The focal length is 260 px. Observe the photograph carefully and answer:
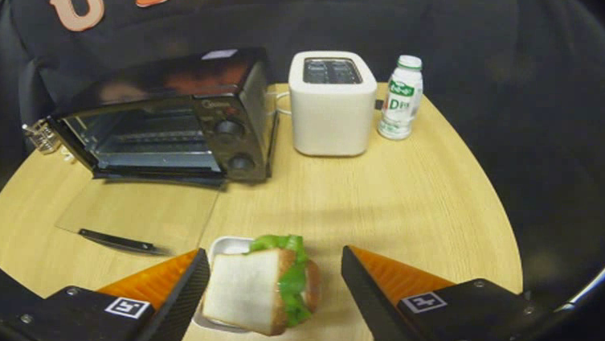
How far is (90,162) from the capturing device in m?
0.388

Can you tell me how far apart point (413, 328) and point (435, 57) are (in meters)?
0.769

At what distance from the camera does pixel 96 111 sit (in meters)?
0.278

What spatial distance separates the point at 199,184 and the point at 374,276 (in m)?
0.354

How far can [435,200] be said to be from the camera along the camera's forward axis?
0.354 meters

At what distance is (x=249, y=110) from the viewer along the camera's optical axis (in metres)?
0.289

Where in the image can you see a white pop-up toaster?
(333, 103)

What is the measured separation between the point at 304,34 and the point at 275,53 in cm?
10.6

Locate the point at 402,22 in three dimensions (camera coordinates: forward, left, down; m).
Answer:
(0.542, -0.273, -0.427)

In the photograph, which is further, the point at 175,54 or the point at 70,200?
the point at 175,54

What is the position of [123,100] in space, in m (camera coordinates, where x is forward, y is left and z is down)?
(0.274, 0.231, -0.105)

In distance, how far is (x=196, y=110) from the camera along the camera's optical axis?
0.898 feet

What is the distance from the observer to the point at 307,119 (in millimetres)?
367

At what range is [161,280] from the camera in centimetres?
10.1

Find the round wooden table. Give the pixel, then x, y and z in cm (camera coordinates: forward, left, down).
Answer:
(419,208), at (34.8, -16.7, 6.3)

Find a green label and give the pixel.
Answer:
(402, 89)

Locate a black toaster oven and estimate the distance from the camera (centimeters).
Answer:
(177, 120), 44.2 centimeters

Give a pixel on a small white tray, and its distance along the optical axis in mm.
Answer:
[227,247], 295 mm

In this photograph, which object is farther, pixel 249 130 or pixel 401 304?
pixel 249 130

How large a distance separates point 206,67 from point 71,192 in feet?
1.420

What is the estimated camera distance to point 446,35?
550mm

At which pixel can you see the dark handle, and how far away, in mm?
[121,241], 293 mm

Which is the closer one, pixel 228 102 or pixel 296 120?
pixel 228 102
